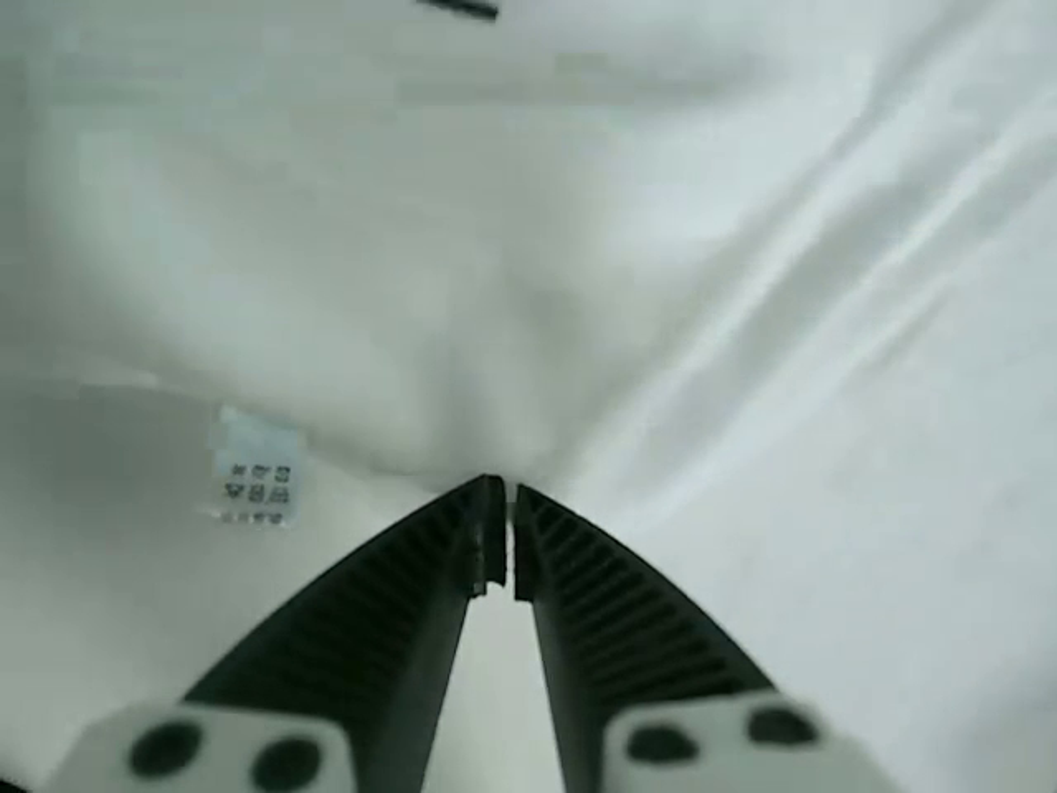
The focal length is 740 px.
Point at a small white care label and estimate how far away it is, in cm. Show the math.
Pixel: (258, 453)
Endpoints: (214, 463), (301, 472)
Span in pixels = sqrt((301 - 214)**2 + (472 - 463)**2) = 87 px
True span ~ 1.9 cm
Distance from the camera = focal length * true span / span in pixels = 740 * 1.9 / 87 = 16.2 cm
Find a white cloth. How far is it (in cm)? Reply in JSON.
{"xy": [696, 268], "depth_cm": 14.1}
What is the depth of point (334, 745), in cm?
7.3
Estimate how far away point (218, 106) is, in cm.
13.1
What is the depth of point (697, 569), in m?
0.170
